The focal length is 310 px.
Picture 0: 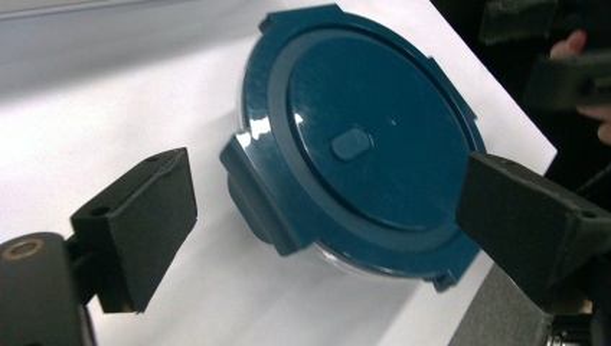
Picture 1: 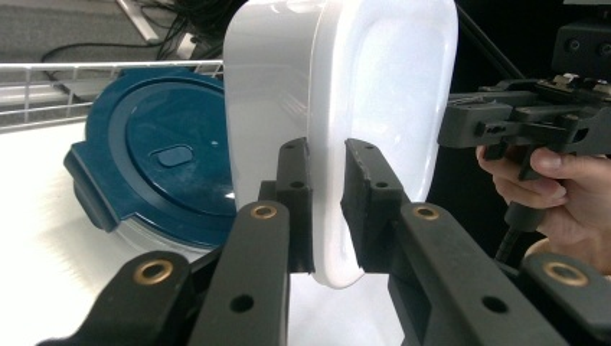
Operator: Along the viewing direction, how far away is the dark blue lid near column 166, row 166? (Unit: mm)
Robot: 186 mm
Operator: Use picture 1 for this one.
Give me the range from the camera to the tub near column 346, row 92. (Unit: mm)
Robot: 112 mm
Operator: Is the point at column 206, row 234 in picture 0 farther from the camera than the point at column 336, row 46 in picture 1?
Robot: Yes
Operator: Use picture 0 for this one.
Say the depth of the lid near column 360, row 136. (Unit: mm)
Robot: 143 mm
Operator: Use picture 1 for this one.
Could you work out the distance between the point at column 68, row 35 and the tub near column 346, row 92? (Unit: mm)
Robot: 1391 mm
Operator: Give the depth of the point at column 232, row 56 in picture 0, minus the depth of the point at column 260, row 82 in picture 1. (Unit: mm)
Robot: 88 mm
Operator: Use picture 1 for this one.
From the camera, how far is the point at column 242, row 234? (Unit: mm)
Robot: 66 mm
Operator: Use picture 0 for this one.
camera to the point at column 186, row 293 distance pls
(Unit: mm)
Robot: 151 mm
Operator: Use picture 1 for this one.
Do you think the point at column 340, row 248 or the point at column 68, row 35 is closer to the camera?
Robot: The point at column 340, row 248
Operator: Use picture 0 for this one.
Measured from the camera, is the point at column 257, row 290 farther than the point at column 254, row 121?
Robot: Yes
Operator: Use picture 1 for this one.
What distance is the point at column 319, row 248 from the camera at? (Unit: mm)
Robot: 137 mm
